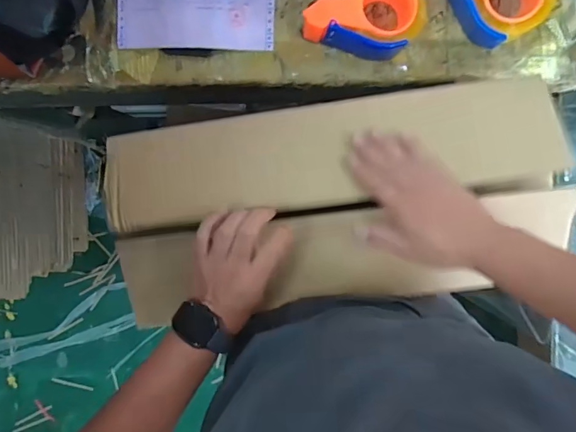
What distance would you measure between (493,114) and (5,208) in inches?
39.29

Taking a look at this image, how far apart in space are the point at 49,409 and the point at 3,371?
202 millimetres

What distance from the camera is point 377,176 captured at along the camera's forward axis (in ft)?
1.673

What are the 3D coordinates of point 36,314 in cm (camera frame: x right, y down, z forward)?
(-85.4, 33.3, 141.4)

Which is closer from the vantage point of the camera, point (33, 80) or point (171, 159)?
point (171, 159)

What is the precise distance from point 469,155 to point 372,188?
17.2 cm

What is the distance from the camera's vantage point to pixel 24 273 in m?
1.042

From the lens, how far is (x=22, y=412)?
1.423 metres

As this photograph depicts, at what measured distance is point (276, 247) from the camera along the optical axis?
465 mm

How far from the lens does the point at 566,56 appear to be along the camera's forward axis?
67.3 centimetres

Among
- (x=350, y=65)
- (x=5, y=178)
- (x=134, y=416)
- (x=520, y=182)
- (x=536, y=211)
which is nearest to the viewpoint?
(x=134, y=416)

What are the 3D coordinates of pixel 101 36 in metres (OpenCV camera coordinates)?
(-0.284, -0.273, 0.630)

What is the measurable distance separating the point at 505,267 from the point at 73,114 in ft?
3.602

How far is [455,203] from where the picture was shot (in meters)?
0.480

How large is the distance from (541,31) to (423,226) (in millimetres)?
399

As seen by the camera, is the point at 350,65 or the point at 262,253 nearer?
the point at 262,253

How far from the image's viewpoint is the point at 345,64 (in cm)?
66.0

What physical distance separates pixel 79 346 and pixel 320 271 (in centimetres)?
120.0

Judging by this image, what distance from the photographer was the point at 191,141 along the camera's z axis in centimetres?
54.0

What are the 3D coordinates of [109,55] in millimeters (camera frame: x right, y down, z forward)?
(-272, -244, 633)

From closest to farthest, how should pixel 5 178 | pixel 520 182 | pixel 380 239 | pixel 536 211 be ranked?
pixel 380 239, pixel 520 182, pixel 536 211, pixel 5 178

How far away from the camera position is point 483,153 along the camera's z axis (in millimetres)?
594

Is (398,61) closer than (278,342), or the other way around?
(278,342)
